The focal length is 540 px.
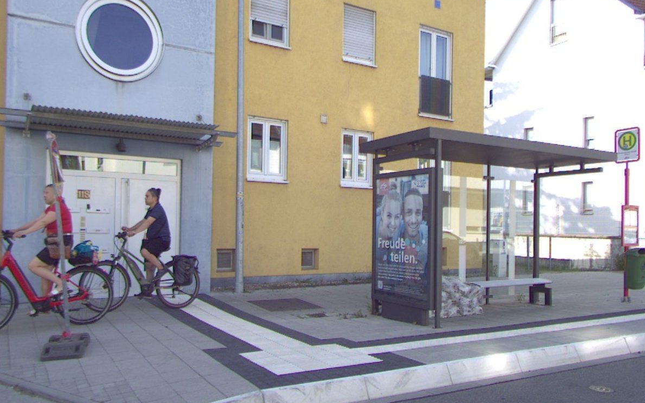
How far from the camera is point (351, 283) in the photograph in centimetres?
1112

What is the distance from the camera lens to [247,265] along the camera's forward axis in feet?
36.1

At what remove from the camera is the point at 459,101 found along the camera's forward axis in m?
14.7

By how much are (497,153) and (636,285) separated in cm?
561

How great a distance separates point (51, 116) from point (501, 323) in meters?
7.40

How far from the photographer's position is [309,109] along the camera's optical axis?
39.1 ft

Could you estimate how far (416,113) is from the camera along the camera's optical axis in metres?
13.7

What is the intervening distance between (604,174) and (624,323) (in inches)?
718

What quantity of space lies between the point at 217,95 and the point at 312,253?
12.8 ft

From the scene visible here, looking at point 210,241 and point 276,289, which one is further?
point 210,241

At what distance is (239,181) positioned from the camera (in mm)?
10848

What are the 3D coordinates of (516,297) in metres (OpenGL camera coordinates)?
(3.49, -1.67, -9.89)

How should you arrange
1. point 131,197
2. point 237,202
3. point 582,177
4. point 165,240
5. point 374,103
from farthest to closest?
point 582,177, point 374,103, point 237,202, point 131,197, point 165,240

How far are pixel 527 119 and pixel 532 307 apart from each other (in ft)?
66.6

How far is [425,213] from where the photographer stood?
24.2 ft

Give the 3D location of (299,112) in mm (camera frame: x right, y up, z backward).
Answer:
(-519, 1875, -11775)

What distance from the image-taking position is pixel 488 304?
9.03m

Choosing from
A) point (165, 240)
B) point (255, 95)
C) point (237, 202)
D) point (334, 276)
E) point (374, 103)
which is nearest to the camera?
point (165, 240)

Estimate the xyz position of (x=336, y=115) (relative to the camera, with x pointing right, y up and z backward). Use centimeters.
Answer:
(32, 188, -1236)

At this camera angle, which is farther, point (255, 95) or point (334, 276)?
point (334, 276)

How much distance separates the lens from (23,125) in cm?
830

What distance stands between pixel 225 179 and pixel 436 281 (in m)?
4.73

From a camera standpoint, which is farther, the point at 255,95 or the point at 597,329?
the point at 255,95
